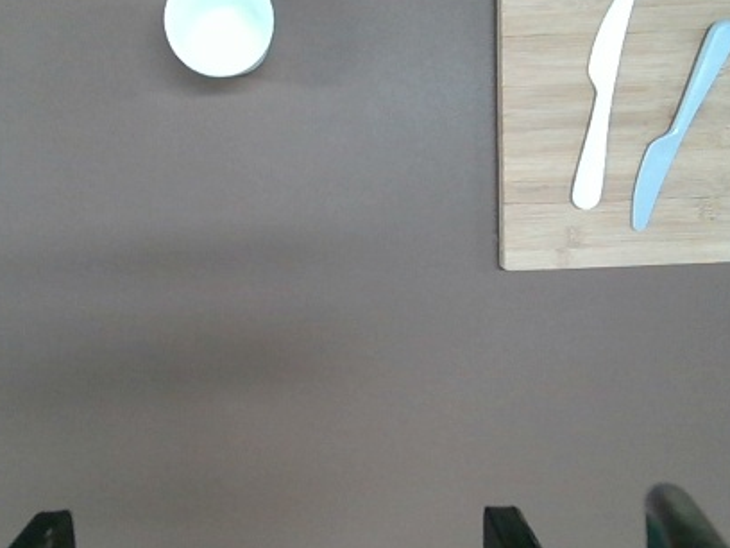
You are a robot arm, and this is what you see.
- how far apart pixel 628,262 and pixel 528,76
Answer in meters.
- around 0.173m
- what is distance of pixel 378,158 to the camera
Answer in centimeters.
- around 57.1cm
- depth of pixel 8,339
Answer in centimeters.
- around 58.3cm
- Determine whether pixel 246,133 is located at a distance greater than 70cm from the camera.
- no
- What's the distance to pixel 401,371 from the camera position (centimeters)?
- around 60.0cm
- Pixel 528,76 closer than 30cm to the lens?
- no
